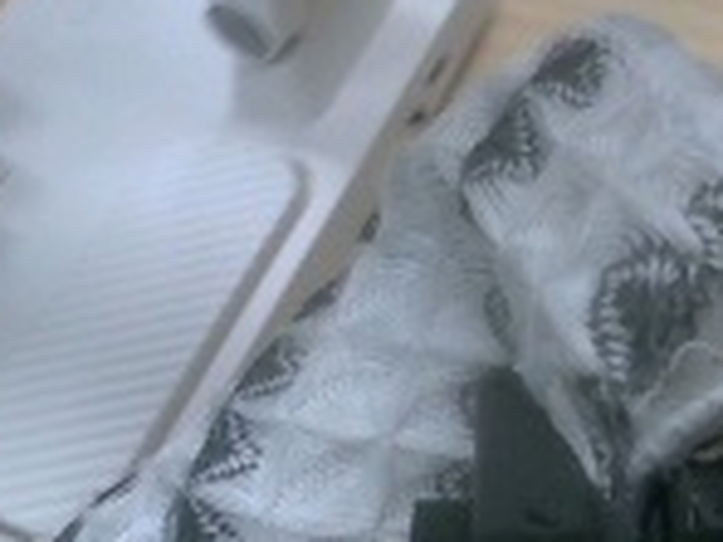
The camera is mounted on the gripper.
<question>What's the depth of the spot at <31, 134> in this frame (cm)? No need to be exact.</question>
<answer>The estimated depth of the spot at <31, 134> from the camera is 25 cm.</answer>
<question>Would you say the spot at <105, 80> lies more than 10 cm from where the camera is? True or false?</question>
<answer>True</answer>
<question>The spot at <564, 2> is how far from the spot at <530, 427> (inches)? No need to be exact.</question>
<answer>The estimated distance from the spot at <564, 2> to the spot at <530, 427> is 7 in.</answer>
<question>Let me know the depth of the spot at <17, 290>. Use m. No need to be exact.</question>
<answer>The spot at <17, 290> appears at a camera distance of 0.22 m.</answer>
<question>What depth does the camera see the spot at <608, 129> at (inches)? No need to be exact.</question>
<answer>The z-distance from the camera to the spot at <608, 129> is 4 in.</answer>
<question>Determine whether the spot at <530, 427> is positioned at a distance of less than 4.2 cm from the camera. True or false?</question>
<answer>False</answer>
